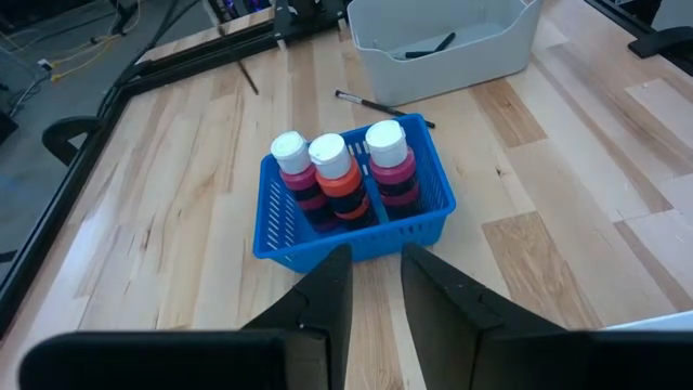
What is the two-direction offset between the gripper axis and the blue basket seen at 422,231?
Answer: right: 4.5 centimeters, down: 5.8 centimeters
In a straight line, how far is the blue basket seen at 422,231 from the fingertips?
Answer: 16.2 centimeters
